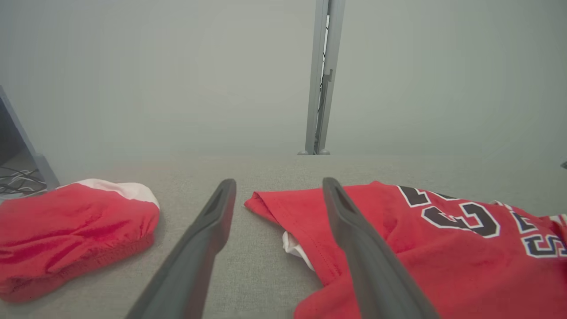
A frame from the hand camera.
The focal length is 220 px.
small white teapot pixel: no small white teapot visible
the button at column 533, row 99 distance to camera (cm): not in frame
distance from the surface at column 466, row 269 to the garment at column 443, row 248 (cm): 2.8
